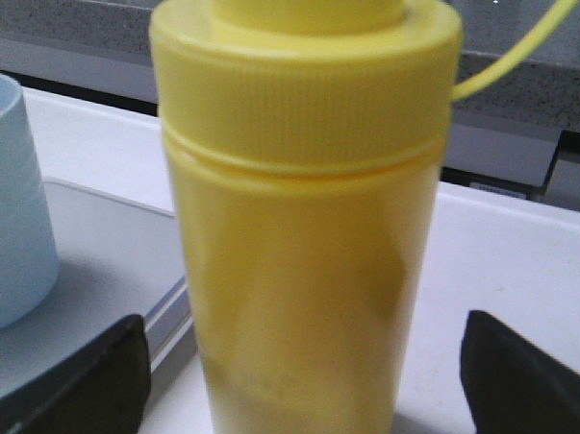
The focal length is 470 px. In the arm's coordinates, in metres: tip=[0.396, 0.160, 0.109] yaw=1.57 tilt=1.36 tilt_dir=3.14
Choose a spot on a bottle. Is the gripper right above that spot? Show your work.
Bottle: at (304, 109)
Spot straight below the gripper: (317, 349)
Error right in the picture ≈ -0.002 m
Error up in the picture ≈ -0.010 m (as if seen from straight overhead; perspective puts the point's pixel above the landing spot)
Picture right, in the arm's axes = (cos(yaw), sin(yaw)) = (cos(1.57), sin(1.57)) = (0.001, 1.000)
Picture up, in the arm's axes = (-sin(yaw), cos(yaw)) = (-1.000, 0.001)
Move = error right * picture right + error up * picture up = -0.002 * (0.001, 1.000) + (-0.010) * (-1.000, 0.001) = (0.010, -0.002) m
Goal = tip + move = (0.396, 0.160) + (0.010, -0.002) = (0.406, 0.158) m
Distance to move = sqrt(0.010^2 + (-0.002)^2) = 0.010 m
Lined up (within 0.02 m)? 0.010 < 0.02, so yes
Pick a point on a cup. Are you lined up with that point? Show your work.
Cup: at (29, 256)
Spot straight below the gripper: (317, 349)
Error right in the picture ≈ -0.108 m
Error up in the picture ≈ 0.064 m
Picture right, in the arm's axes = (cos(yaw), sin(yaw)) = (cos(1.57), sin(1.57)) = (0.001, 1.000)
Picture up, in the arm's axes = (-sin(yaw), cos(yaw)) = (-1.000, 0.001)
Move = error right * picture right + error up * picture up = -0.108 * (0.001, 1.000) + 0.064 * (-1.000, 0.001) = (-0.064, -0.108) m
Goal = tip + move = (0.396, 0.160) + (-0.064, -0.108) = (0.332, 0.052) m
Distance to move = sqrt((-0.064)^2 + (-0.108)^2) = 0.126 m
Lined up (within 0.02 m)? 0.126 >= 0.02, so no
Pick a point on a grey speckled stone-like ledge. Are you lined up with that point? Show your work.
Grey speckled stone-like ledge: at (563, 88)
Spot straight below the gripper: (317, 349)
Error right in the picture ≈ 0.150 m
Error up in the picture ≈ 0.200 m
Picture right, in the arm's axes = (cos(yaw), sin(yaw)) = (cos(1.57), sin(1.57)) = (0.001, 1.000)
Picture up, in the arm's axes = (-sin(yaw), cos(yaw)) = (-1.000, 0.001)
Move = error right * picture right + error up * picture up = 0.150 * (0.001, 1.000) + 0.200 * (-1.000, 0.001) = (-0.200, 0.150) m
Goal = tip + move = (0.396, 0.160) + (-0.200, 0.150) = (0.196, 0.310) m
Distance to move = sqrt((-0.200)^2 + 0.150^2) = 0.250 m
Lined up (within 0.02 m)? 0.250 >= 0.02, so no
